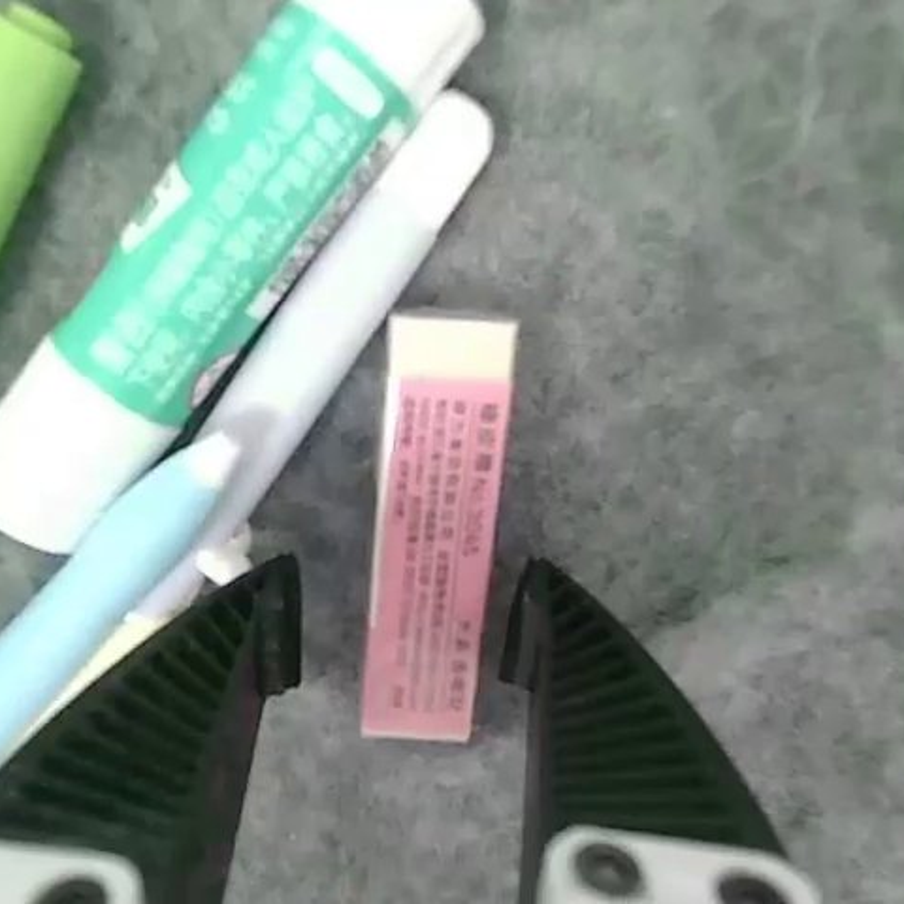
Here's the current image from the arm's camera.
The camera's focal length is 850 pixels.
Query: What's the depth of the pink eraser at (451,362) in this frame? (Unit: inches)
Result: 4.3 inches
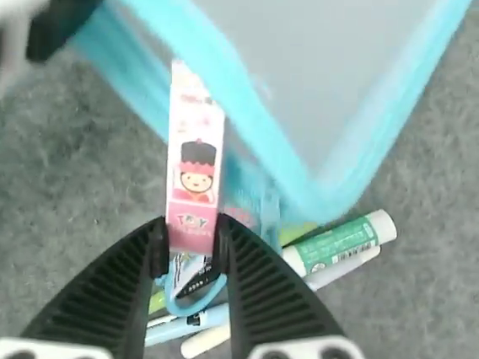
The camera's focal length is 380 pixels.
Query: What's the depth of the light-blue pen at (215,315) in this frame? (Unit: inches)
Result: 9.4 inches
